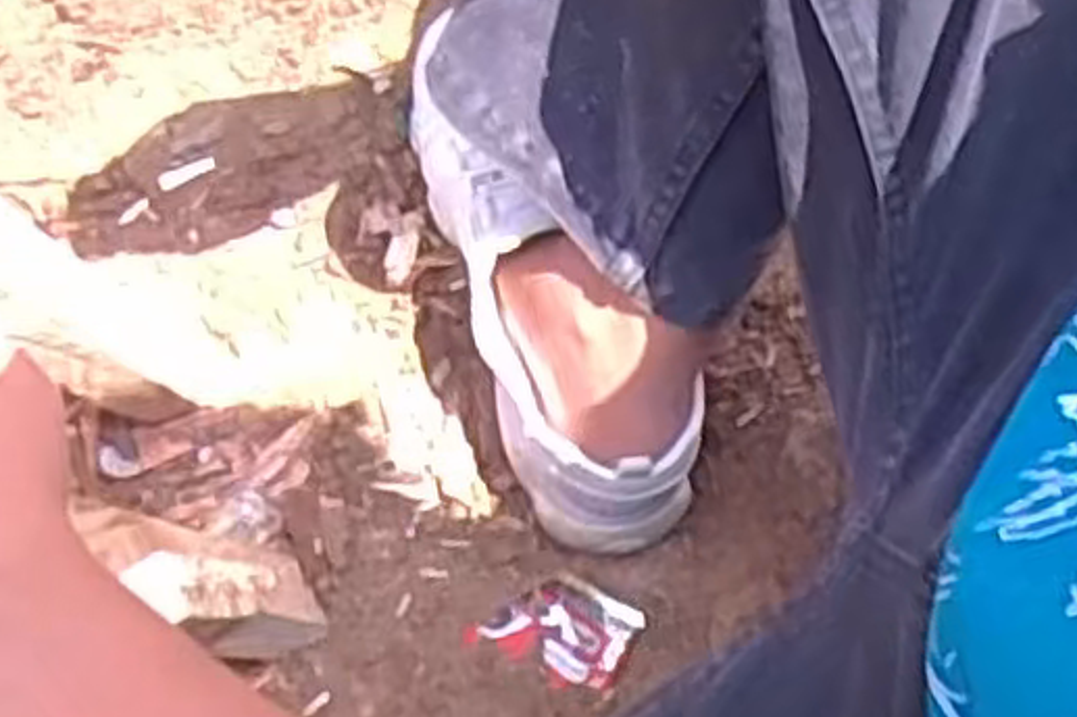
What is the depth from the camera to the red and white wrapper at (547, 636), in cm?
64.0
